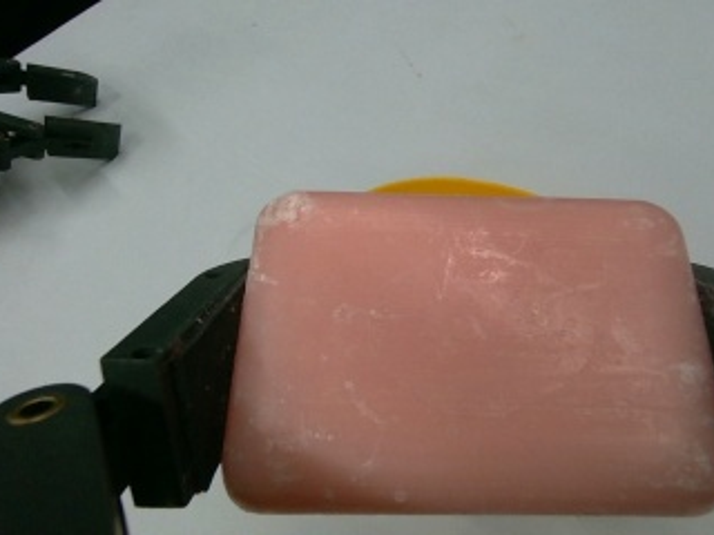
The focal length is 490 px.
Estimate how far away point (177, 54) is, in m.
0.374
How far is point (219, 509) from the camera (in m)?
0.193
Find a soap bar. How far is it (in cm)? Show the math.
Pixel: (476, 366)
Opposite edges: (238, 351), (709, 355)
Apparent size = √((709 − 238)² + (355 − 351)²) = 471 px
Physical size ≈ 7.4 cm
Depth = focal length × physical size ÷ apparent size = 490 × 7.4 ÷ 471 = 7.7 cm
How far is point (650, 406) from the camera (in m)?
0.072
